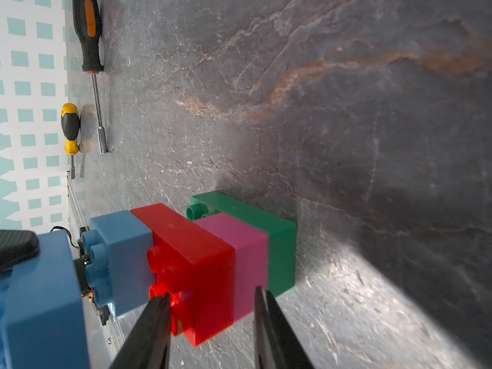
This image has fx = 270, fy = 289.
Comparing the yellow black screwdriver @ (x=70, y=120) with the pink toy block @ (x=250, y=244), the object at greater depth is the yellow black screwdriver.
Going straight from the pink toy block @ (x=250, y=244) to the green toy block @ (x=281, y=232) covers 1.8 cm.
